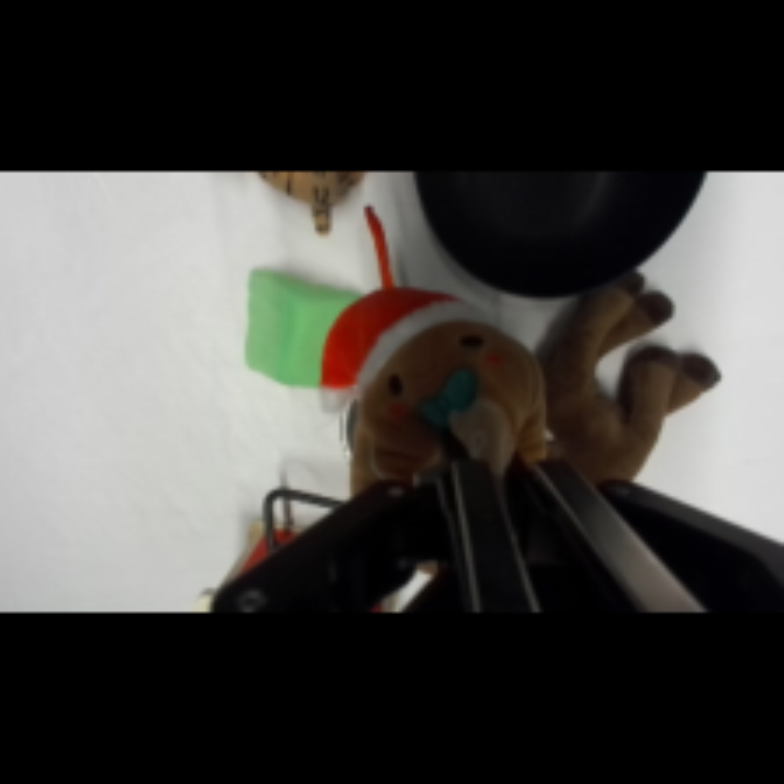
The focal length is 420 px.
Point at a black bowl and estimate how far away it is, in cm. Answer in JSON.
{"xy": [519, 232], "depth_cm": 31.8}
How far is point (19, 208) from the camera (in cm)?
35.3
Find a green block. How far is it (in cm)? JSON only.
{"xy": [292, 320], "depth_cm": 31.1}
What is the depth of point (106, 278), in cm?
36.3
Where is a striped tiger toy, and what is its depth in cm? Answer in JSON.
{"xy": [323, 190], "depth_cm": 29.5}
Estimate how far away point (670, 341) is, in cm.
33.7
